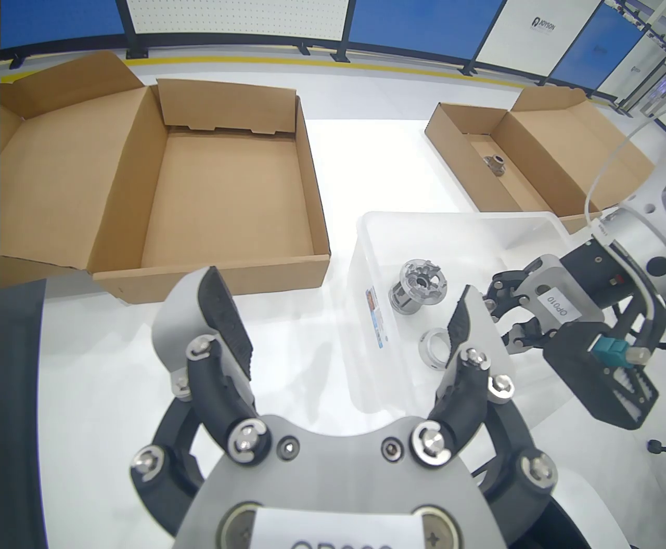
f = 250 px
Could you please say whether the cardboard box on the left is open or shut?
It is open.
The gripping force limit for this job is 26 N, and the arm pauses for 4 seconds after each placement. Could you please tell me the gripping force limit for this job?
26 N
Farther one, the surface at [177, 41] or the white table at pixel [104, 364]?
the surface at [177, 41]
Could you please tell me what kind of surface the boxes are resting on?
They are resting on a smooth white tabletop.
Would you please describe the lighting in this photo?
The scene is brightly lit, with the white surfaces looking very pale.
